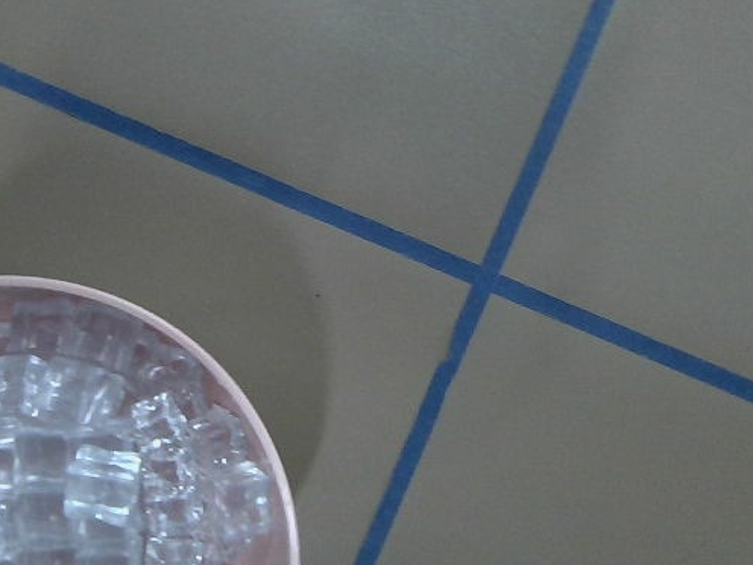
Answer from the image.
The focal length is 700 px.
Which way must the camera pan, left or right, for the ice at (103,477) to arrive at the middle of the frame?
left
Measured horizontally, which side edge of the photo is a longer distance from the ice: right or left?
right
